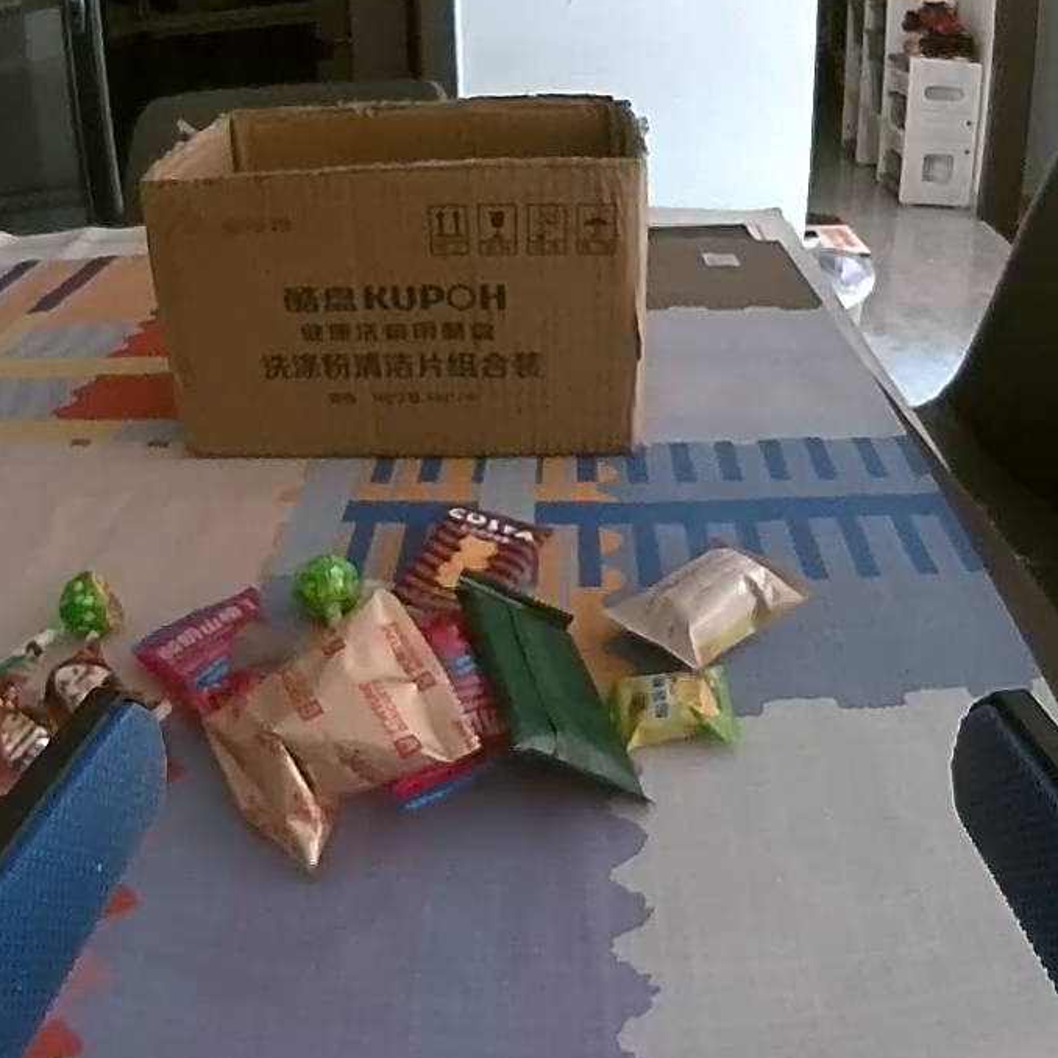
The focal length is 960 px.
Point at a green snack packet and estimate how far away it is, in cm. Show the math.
Location: (654, 702)
Edge pixels: (611, 717), (731, 702)
Size in the image = √((731 - 611)² + (717 - 702)²) = 121 px
Real size ≈ 3.9 cm
Distance from the camera = focal length × real size / size in the image = 960 × 3.9 / 121 = 30.9 cm
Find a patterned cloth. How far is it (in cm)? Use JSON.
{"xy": [542, 1027], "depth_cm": 20.9}
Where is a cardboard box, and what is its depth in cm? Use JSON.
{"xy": [376, 273], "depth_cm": 41.6}
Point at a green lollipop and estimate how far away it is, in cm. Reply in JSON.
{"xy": [325, 584], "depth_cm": 34.6}
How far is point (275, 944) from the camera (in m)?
0.229
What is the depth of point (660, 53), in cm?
148.6
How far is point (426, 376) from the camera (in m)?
0.443
